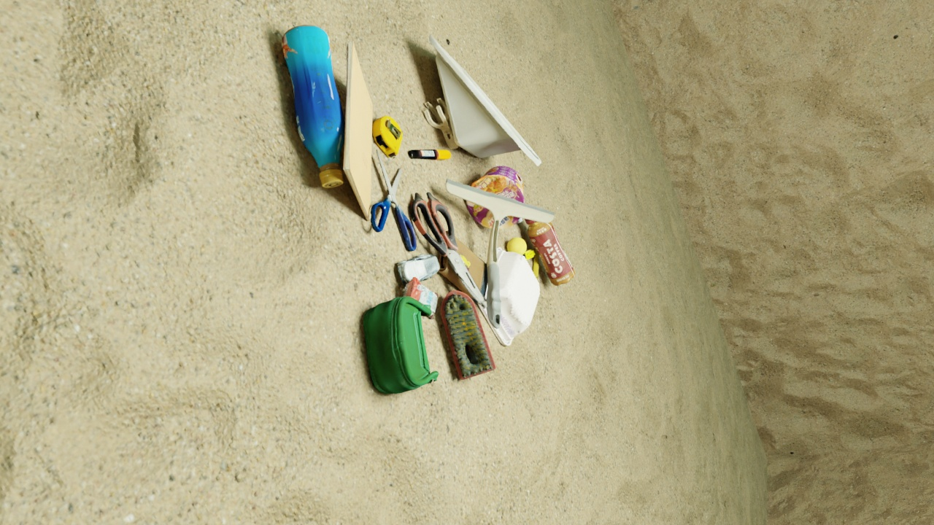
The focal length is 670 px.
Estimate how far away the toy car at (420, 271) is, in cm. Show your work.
Edges: (398, 275), (439, 262)
Actual span parallel to the image plane ≈ 6.8 cm
Apparent span = sqrt((439 - 398)^2 + (275 - 262)^2) = 43 px
Depth = focal length * actual span / apparent span = 670 * 6.8 / 43 = 106.0 cm
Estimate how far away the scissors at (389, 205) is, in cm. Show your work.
Edges: (373, 150), (413, 251)
Actual span parallel to the image plane ≈ 16.9 cm
Apparent span = sqrt((413 - 373)^2 + (251 - 150)^2) = 109 px
Depth = focal length * actual span / apparent span = 670 * 16.9 / 109 = 103.9 cm
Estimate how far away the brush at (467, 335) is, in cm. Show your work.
Edges: (450, 291), (477, 375)
Actual span parallel to the image plane ≈ 14.5 cm
Apparent span = sqrt((477 - 450)^2 + (375 - 291)^2) = 88 px
Depth = focal length * actual span / apparent span = 670 * 14.5 / 88 = 110.4 cm
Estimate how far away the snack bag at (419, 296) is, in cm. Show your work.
Edges: (406, 284), (436, 308)
Actual span parallel to the image plane ≈ 6.0 cm
Apparent span = sqrt((436 - 406)^2 + (308 - 284)^2) = 38 px
Depth = focal length * actual span / apparent span = 670 * 6.0 / 38 = 105.8 cm
